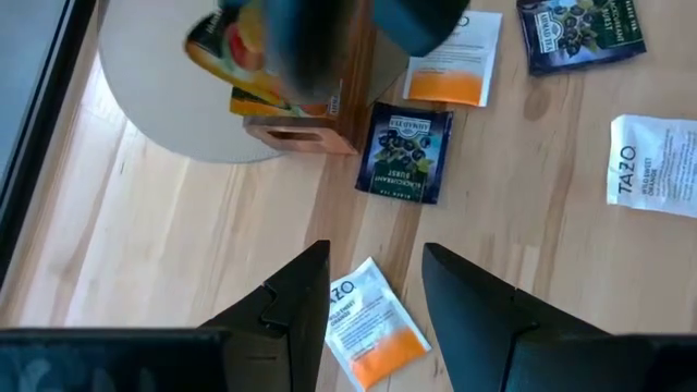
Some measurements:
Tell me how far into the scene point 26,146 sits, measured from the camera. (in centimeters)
37.3 cm.
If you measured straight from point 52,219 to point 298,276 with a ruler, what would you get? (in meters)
0.421 m.
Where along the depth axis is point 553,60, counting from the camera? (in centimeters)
26.7 cm.
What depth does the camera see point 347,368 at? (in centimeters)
27.1 cm.
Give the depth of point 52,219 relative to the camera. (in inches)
14.5 in.
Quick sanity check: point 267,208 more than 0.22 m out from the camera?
Yes.
